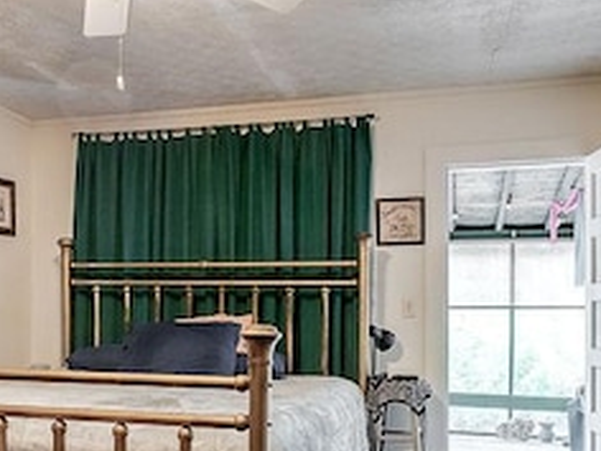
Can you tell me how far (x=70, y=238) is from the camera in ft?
14.6

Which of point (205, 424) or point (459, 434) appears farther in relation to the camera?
point (459, 434)

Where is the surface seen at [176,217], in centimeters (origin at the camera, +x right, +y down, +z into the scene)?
(-81, -2, 431)

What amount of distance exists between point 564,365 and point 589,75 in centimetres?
396

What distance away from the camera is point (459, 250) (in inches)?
296

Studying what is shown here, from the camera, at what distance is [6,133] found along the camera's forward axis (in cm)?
443

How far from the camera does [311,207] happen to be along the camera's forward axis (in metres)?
4.16

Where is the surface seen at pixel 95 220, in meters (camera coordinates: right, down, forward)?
(-1.38, -0.01, 4.42)

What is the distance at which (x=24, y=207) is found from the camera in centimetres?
457

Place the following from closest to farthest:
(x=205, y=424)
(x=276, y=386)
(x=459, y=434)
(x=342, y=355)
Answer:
(x=205, y=424) → (x=276, y=386) → (x=342, y=355) → (x=459, y=434)

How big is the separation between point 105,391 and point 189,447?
1.25m

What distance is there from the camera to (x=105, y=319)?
14.2 ft

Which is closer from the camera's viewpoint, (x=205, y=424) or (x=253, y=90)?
(x=205, y=424)

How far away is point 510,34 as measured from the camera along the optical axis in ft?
11.3

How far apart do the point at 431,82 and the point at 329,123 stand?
631 millimetres

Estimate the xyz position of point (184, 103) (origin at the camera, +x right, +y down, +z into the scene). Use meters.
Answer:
(-0.75, -0.74, 4.36)

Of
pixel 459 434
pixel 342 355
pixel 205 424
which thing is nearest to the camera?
pixel 205 424

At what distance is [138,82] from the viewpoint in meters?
3.97

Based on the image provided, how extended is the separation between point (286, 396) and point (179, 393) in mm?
463

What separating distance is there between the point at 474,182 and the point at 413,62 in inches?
126

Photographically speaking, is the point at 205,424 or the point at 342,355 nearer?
the point at 205,424

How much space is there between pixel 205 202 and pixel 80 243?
91 cm

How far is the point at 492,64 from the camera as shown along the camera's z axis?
3835mm
